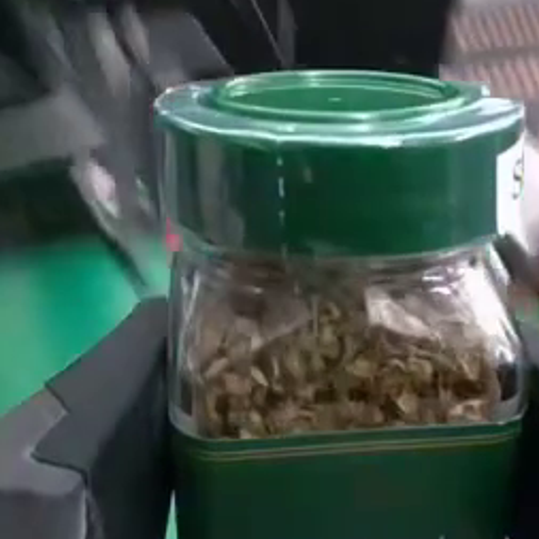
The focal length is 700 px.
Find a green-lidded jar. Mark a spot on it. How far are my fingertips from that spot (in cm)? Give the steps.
Where the fingertips would meet: at (326, 331), depth ~ 10.9 cm
Green-lidded jar: at (344, 175), depth ~ 7.2 cm
Ahead = object depth - fingertip depth = 7.2 - 10.9 = -3.7 cm
Right of the fingertips ~ -0.2 cm
Down from the fingertips ~ -2.2 cm
Total distance = sqrt(ahead**2 + right**2 + down**2) = sqrt((-3.7)**2 + (-0.2)**2 + (-2.2)**2) = 4.3 cm
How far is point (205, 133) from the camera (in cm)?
7.7
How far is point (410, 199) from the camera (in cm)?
7.3
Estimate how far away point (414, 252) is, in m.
0.07
